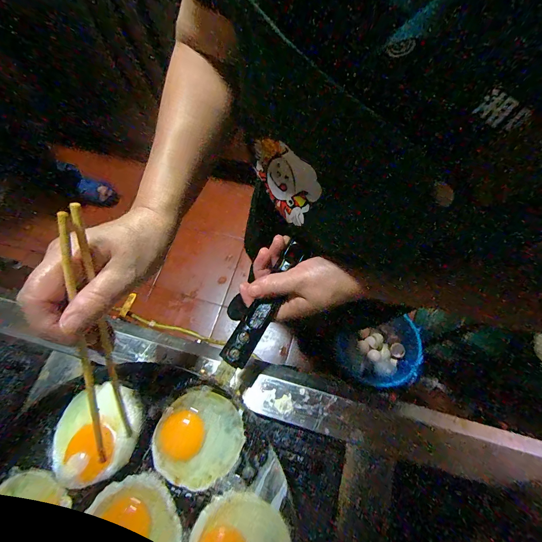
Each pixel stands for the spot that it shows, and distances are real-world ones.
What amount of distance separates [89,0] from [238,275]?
3.185ft

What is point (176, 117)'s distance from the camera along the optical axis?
0.282 meters

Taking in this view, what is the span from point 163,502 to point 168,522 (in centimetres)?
1.6

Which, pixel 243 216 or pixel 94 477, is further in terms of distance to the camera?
pixel 243 216

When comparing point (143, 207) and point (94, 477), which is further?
point (94, 477)

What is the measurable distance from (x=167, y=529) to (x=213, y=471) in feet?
0.193

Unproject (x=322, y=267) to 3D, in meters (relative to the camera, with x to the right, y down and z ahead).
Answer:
(0.048, -0.003, 0.285)

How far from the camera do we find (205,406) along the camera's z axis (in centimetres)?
31.2

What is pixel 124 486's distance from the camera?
0.934 ft

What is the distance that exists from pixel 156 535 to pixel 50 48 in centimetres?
122.0

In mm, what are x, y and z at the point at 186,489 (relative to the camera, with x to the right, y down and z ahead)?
(-78, 203, 284)

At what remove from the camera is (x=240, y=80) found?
0.301 metres

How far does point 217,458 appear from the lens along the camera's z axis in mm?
295

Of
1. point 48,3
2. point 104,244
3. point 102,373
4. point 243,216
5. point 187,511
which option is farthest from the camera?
point 243,216

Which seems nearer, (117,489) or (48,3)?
(117,489)

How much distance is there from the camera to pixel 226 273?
1294 mm

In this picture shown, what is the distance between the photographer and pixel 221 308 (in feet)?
4.073

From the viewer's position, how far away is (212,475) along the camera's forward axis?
11.37 inches

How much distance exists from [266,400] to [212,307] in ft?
3.068

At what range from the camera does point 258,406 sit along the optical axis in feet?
1.080

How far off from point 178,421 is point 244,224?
43.10 inches

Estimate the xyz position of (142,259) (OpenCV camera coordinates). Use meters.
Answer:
(-0.096, -0.008, 0.229)

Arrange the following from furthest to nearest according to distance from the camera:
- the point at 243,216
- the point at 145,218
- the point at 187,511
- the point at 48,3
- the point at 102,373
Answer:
the point at 243,216 → the point at 48,3 → the point at 102,373 → the point at 187,511 → the point at 145,218
